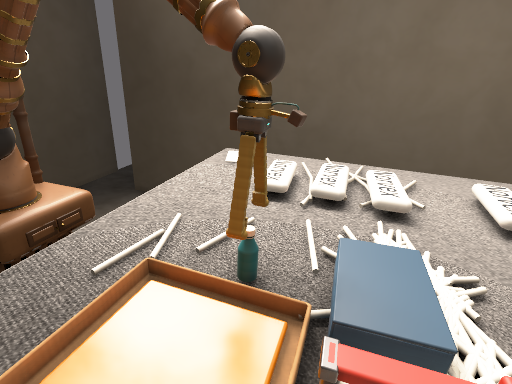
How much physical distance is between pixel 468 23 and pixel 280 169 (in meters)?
1.56

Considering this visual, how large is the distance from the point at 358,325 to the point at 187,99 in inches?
92.21

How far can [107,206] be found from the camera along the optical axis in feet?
8.48

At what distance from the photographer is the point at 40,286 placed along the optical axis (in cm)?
62.5

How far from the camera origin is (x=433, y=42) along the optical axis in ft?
5.94

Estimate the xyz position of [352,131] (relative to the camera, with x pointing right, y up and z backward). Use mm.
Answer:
(715, 448, -2139)

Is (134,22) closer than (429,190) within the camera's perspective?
No

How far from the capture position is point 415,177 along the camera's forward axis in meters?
1.46

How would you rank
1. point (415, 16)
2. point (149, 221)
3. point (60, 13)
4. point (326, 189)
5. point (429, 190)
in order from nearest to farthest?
point (149, 221) < point (326, 189) < point (429, 190) < point (415, 16) < point (60, 13)

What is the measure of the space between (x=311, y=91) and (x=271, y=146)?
20.54 inches

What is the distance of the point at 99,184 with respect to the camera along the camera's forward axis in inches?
119.99

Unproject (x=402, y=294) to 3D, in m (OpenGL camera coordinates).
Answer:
(0.268, -0.188, -0.528)

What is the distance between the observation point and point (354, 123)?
211.5cm

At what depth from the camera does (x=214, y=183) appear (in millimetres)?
1245

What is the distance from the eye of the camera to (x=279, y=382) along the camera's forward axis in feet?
1.47

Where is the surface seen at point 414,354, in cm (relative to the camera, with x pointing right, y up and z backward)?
(24.3, -25.0, -44.3)

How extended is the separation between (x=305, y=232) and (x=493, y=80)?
178.7 cm

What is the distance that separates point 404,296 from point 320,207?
563 mm

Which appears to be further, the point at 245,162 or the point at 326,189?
the point at 326,189

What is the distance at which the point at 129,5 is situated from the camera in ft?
7.58

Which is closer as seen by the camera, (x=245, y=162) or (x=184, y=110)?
(x=245, y=162)

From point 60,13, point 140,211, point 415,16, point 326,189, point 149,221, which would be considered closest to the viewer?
point 149,221

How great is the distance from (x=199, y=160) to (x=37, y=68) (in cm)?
151.8
